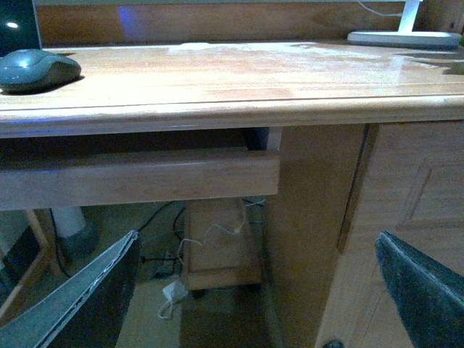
Question: In the wrist-mounted camera's picture, how far above or below the tool's aim does the mouse @ (32, 70) appear, in meters? Format: JSON Count down as positive.
Answer: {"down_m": -0.017}

Question: how far forward along the approach axis is the mouse @ (32, 70) relative to the finger tips
Answer in meters. Format: JSON
Answer: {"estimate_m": 0.235}

Question: how far left-right is the mouse @ (32, 70) relative to the hand
Answer in meters. Format: JSON Use signs: + is right.
Answer: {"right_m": -0.215}

